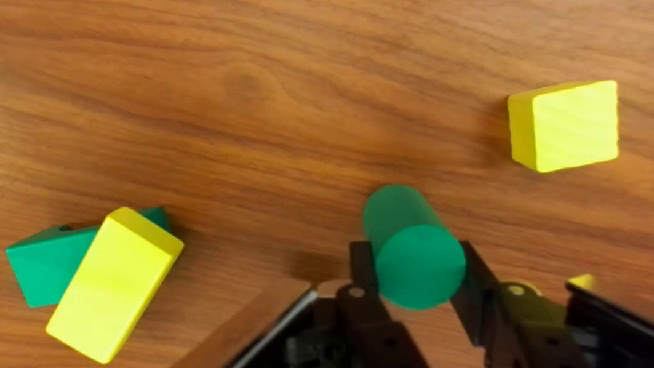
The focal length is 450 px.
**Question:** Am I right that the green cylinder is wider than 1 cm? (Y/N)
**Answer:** Y.

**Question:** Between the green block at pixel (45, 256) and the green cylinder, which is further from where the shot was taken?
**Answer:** The green block.

